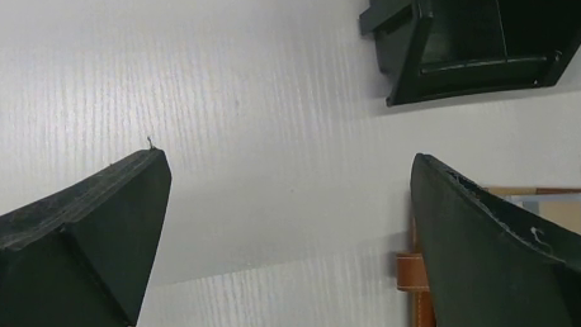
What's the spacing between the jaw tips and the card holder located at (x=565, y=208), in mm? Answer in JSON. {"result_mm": 273}
